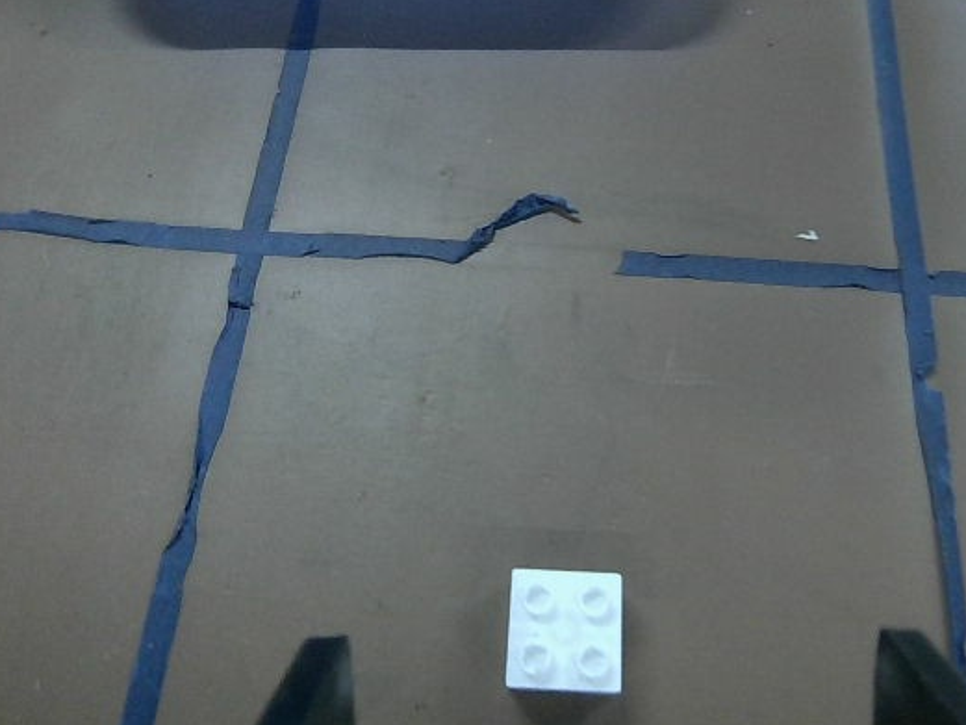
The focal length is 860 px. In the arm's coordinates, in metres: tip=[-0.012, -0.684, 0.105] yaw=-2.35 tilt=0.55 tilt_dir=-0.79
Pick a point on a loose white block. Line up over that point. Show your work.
Loose white block: at (566, 629)
Going straight down, the gripper lands at: (592, 692)
Offset right in the image ≈ -0.008 m
Offset up in the image ≈ 0.016 m
Image right, in the arm's axes = (cos(yaw), sin(yaw)) = (cos(-2.35), sin(-2.35)) = (-0.703, -0.711)
Image up, in the arm's axes = (-sin(yaw), cos(yaw)) = (0.711, -0.703)
Move = offset right × image right + offset up × image up = -0.008 × (-0.703, -0.711) + 0.016 × (0.711, -0.703) = (0.017, -0.006) m
Goal = tip + move = (-0.012, -0.684) + (0.017, -0.006) = (0.005, -0.690) m
Distance to move = √(0.017² + (-0.006)²) = 0.018 m
Lined up already (within 0.02 m)? 0.018 < 0.02, so yes
